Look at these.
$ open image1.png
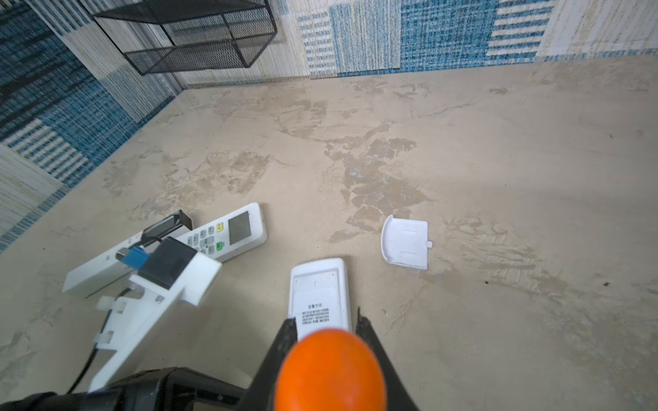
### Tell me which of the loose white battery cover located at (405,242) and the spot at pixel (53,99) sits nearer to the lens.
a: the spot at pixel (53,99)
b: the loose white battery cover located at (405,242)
b

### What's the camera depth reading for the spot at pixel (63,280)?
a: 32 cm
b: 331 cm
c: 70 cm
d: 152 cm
a

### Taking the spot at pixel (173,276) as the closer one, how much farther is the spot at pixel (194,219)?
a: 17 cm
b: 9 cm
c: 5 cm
a

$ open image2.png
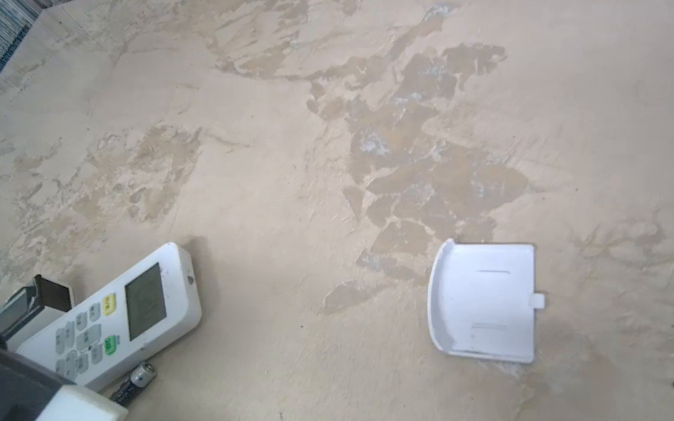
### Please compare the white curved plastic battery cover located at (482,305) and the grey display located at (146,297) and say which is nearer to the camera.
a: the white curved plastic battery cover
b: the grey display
a

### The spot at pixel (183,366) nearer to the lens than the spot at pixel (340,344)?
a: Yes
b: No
b

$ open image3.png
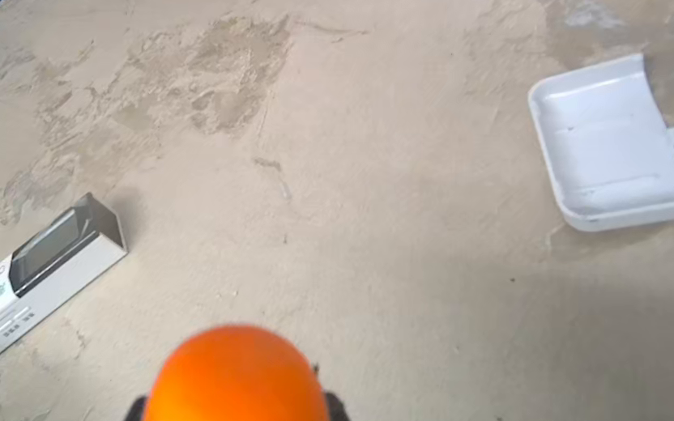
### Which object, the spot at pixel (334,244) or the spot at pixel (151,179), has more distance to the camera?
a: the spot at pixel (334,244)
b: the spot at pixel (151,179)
b

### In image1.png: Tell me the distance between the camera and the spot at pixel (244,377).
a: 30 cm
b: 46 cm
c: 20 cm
c

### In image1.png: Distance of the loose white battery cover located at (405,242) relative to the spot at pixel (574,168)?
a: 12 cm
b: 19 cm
b

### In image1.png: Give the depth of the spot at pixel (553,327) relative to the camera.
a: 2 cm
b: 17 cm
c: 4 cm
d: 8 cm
b

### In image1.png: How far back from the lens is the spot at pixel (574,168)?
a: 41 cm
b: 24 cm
b

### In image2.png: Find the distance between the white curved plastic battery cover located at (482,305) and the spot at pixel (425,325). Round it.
3 cm.

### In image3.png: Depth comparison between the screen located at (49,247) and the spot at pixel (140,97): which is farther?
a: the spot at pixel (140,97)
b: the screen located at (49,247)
a

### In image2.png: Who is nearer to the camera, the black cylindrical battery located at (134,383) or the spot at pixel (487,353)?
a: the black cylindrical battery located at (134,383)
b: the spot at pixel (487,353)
b

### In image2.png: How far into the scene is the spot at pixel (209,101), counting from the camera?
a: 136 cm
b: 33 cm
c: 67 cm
b

